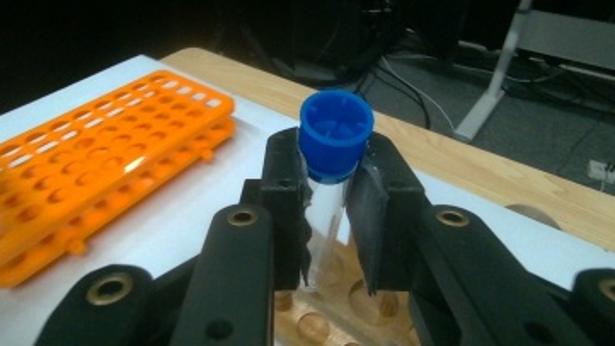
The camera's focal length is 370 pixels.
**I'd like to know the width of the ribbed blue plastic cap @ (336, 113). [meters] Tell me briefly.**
Edge to edge, the ribbed blue plastic cap @ (336, 113) spans 0.013 meters.

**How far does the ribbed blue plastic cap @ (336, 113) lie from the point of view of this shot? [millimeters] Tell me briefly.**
The ribbed blue plastic cap @ (336, 113) lies at roughly 74 millimeters from the camera.

